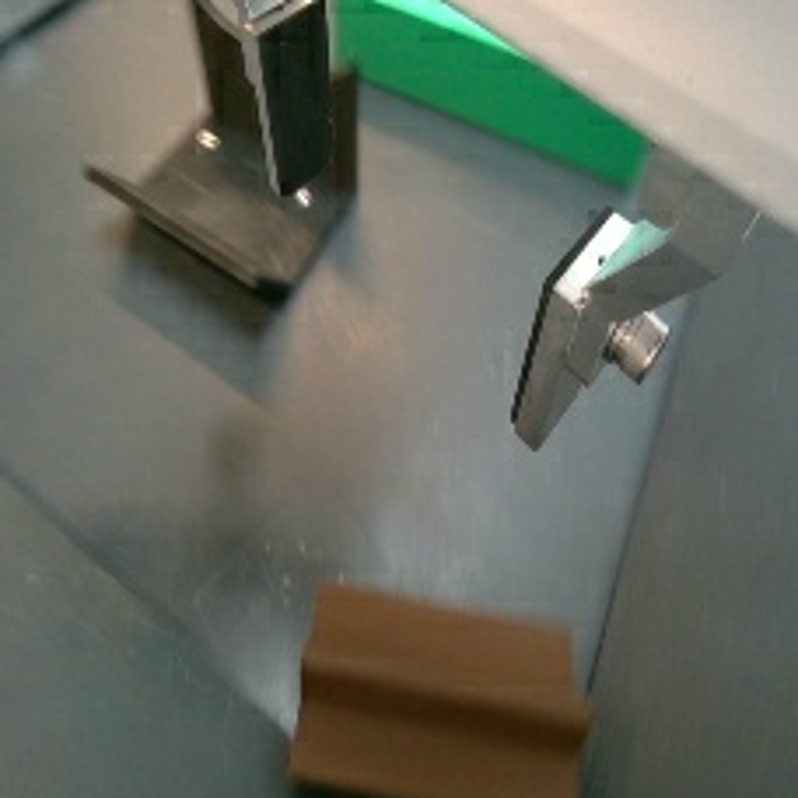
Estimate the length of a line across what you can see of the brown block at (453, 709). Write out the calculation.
Real size ≈ 9.6 cm
Endpoints: (302, 680), (581, 735)
Size in the image = √((581 - 302)² + (735 - 680)²) = 284 px
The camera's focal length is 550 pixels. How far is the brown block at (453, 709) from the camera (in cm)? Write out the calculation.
Depth = focal length × real size / size in the image = 550 × 9.6 / 284 = 18.6 cm
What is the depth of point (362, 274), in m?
0.329
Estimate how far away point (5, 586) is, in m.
0.209
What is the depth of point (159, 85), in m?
0.401
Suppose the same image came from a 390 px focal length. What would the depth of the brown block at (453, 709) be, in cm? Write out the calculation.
Depth = focal length × real size / size in the image = 390 × 9.6 / 284 = 13.2 cm
